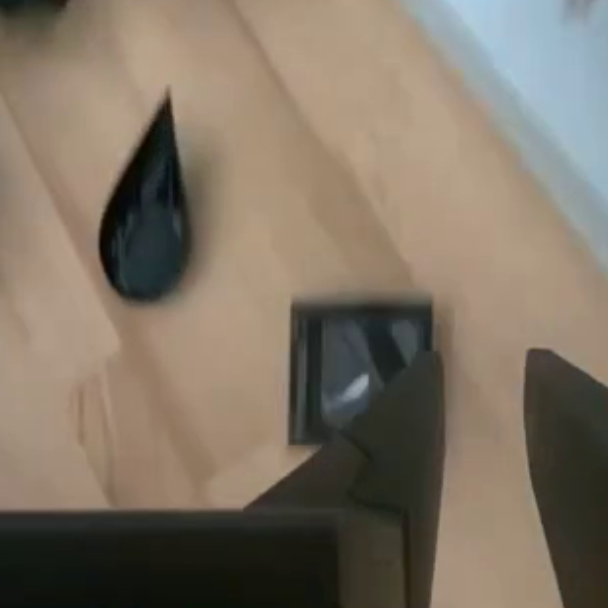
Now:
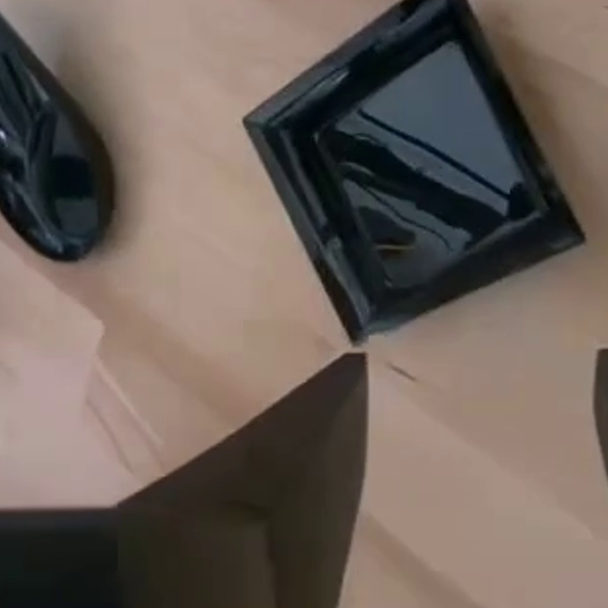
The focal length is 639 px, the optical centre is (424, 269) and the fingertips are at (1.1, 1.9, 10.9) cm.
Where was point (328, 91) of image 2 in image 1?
[345, 307]
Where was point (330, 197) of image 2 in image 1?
[314, 357]
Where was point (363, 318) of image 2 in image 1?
[298, 431]
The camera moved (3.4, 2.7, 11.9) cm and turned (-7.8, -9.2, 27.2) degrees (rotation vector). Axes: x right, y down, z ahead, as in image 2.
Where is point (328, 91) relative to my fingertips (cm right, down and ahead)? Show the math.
Same point in image 1: (345, 307)
Lens distortion: small
With the camera's turn undone = (345, 307) rotated by (7.8, 9.2, -27.2) degrees = (450, 231)
Disparity in y = 231 - 91 = 140 px
Pixels from centre = 231 - 269 = -38 px
Depth = (focal length * move down - pixels from centre * move ahead) / disparity = (639 * 2.7 - (-38) * 11.9) / 140 = (1725.3 - (-452.2)) / 140 = 2177.5 / 140 = 15.6 cm
Right of the camera = (x - centre x) * depth / focal length = (328 - 424) * 15.6 / 639 = -2.3 cm
Down from the camera = (y - centre y) * depth / focal length = (91 - 269) * 15.6 / 639 = -4.3 cm
Offset = (right, down, depth) - fingertips = (-2.3, -4.3, 15.6) - (1.1, 1.9, 10.9) = (-3.4, -6.2, 4.7) cm
Between the fingers? no
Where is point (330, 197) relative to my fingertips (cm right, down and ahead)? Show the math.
Same point in image 1: (314, 357)
Lens distortion: small
With the camera's turn undone = (314, 357) rotated by (7.8, 9.2, -27.2) degrees = (446, 288)
Disparity in x = 446 - 330 = 116 px
Pixels from centre = 446 - 424 = 22 px
Depth = (focal length * move right - pixels from centre * move ahead) / disparity = (639 * 3.4 - 22 * 11.9) / 116 = (2172.6 - 261.8) / 116 = 1910.8 / 116 = 16.5 cm
Right of the camera = (x - centre x) * depth / focal length = (330 - 424) * 16.5 / 639 = -2.4 cm
Down from the camera = (y - centre y) * depth / focal length = (197 - 269) * 16.5 / 639 = -1.9 cm
Offset = (right, down, depth) - fingertips = (-2.4, -1.9, 16.5) - (1.1, 1.9, 10.9) = (-3.5, -3.8, 5.6) cm
Between the fingers? no
